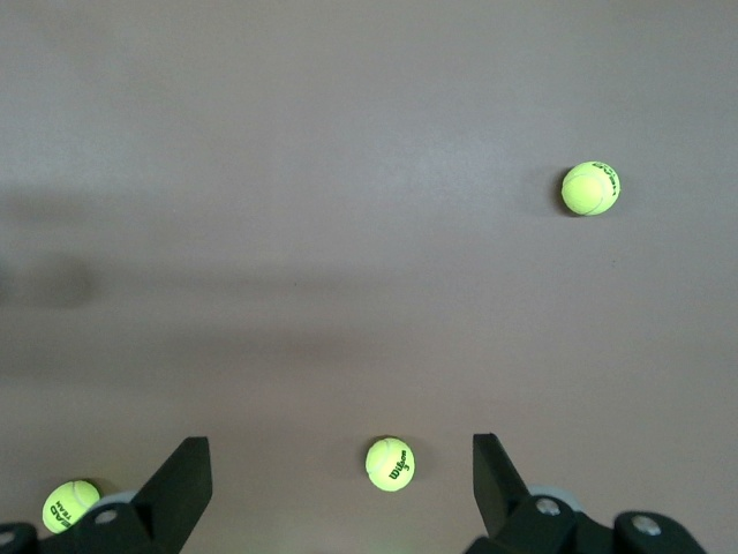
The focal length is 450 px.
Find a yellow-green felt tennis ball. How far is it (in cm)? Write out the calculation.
Position in the image: (390, 461)
Edges: (390, 438), (390, 491)
Size in the image = 491 - 438 = 53 px
Physical size ≈ 6.8 cm
Distance = focal length · physical size / size in the image = 450 · 6.8 / 53 = 57.7 cm
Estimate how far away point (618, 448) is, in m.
0.642
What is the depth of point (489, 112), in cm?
57.6
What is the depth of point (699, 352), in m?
0.619
